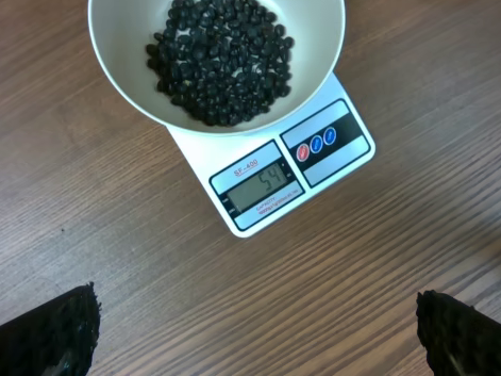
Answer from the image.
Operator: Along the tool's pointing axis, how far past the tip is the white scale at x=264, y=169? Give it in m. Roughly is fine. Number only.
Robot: 0.21
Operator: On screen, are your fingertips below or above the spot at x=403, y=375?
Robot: above
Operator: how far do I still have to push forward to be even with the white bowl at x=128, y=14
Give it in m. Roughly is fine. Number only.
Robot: 0.21
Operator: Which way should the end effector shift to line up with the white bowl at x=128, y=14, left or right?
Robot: left
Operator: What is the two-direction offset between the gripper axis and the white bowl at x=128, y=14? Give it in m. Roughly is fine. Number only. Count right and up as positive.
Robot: (-0.10, 0.07)
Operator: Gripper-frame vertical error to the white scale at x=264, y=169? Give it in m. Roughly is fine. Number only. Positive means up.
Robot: -0.05
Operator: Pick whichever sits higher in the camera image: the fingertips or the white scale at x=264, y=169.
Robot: the white scale at x=264, y=169
